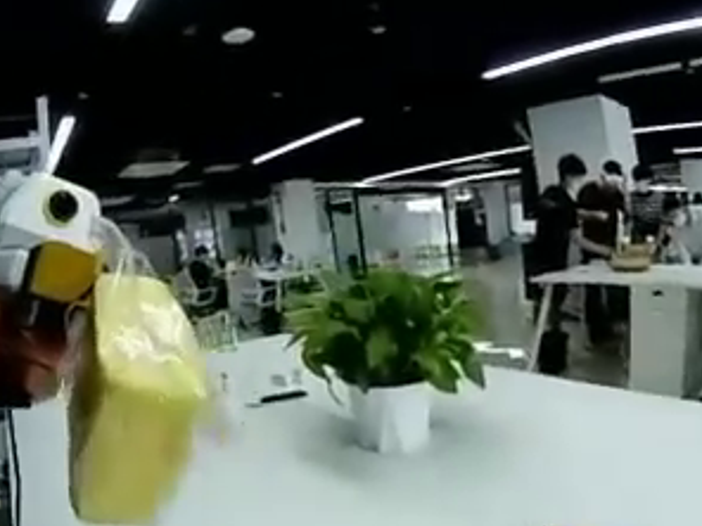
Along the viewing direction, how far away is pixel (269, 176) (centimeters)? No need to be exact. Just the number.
613
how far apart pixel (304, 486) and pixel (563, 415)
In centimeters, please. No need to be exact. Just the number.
54
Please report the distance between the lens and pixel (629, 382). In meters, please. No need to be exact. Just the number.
2.80
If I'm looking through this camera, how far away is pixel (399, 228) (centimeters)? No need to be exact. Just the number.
593
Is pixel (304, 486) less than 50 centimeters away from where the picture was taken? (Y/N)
N.
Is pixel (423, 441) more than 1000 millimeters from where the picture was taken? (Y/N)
N.
